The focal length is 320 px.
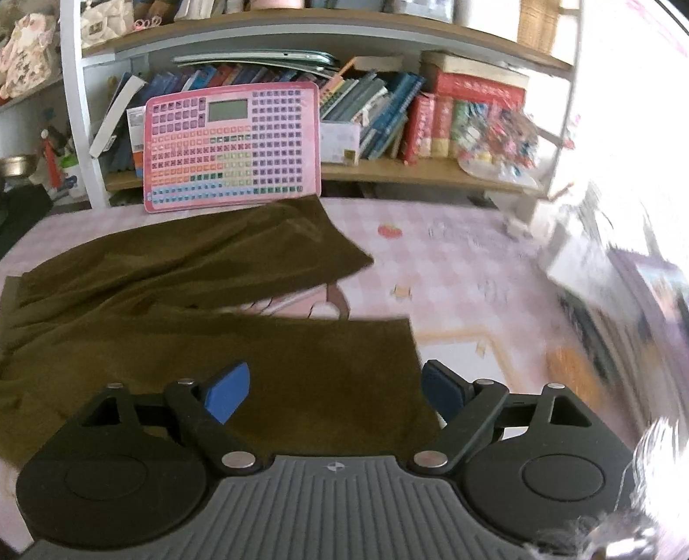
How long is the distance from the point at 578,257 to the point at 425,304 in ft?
0.735

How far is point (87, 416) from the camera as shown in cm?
5.8

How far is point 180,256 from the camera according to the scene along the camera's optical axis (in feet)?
1.221

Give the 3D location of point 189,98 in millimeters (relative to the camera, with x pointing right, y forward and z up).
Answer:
(-263, 453, 315)

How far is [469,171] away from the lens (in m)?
0.601

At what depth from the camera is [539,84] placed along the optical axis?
1.631 ft

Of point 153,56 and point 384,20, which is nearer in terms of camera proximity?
point 384,20

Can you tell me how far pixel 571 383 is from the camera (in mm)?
246

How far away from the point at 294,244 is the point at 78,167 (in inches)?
22.19

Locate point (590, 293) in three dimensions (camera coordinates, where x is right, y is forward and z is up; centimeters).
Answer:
(28.3, 29.7, -1.4)

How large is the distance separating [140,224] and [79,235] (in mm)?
133

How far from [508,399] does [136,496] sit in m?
0.093

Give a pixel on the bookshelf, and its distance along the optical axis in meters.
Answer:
[388,171], 0.574 meters

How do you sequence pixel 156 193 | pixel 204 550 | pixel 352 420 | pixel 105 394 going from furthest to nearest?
pixel 156 193 > pixel 352 420 > pixel 105 394 > pixel 204 550

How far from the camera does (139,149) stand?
48.0 centimetres

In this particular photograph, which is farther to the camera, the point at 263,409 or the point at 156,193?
the point at 156,193

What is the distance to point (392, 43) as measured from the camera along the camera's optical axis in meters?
0.556

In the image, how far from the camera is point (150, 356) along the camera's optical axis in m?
0.253
